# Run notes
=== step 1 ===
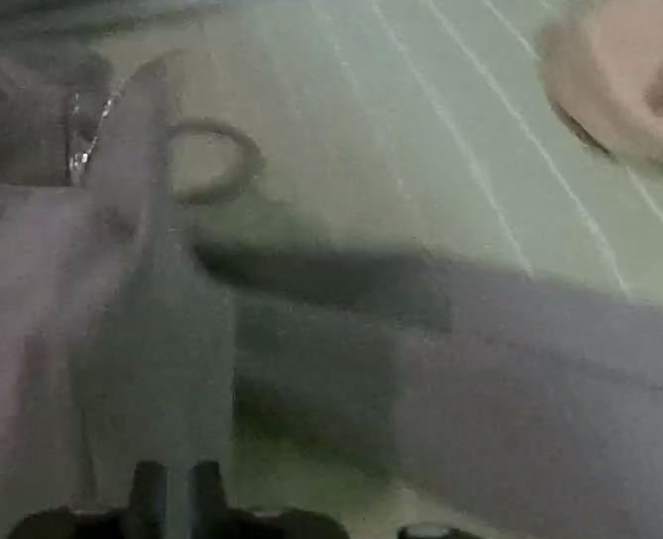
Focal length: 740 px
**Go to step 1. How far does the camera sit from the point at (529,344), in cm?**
~28.0 cm

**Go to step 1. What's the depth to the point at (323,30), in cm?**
~47.5 cm

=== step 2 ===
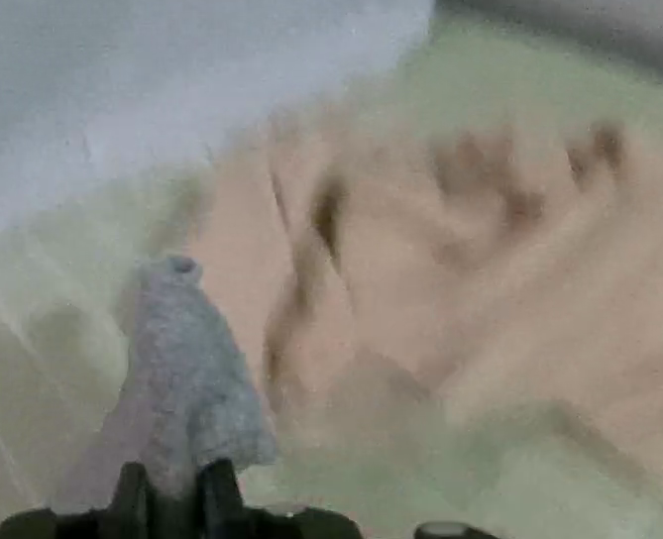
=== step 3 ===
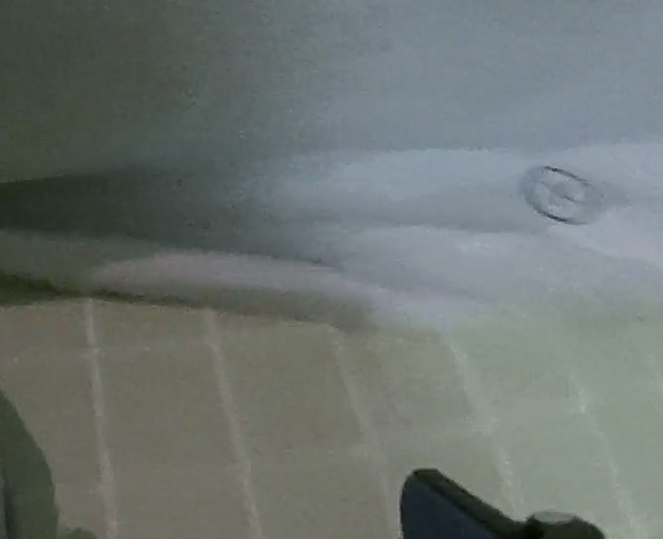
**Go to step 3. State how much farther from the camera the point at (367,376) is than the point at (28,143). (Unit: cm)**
~3.6 cm

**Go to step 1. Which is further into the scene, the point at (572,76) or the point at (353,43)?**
the point at (353,43)

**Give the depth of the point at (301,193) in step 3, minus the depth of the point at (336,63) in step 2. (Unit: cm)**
-31.2 cm

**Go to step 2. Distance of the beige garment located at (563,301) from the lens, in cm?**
~27.3 cm

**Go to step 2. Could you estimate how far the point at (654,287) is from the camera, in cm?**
~27.6 cm

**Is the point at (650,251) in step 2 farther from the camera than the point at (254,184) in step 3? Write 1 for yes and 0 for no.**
1

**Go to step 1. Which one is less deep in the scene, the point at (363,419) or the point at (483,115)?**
the point at (363,419)

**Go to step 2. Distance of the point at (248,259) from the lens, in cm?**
~30.9 cm

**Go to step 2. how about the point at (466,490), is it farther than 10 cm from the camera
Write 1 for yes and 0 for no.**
1

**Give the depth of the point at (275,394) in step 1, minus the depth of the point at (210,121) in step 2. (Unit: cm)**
-23.8 cm

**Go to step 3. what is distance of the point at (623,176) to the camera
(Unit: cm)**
~27.8 cm

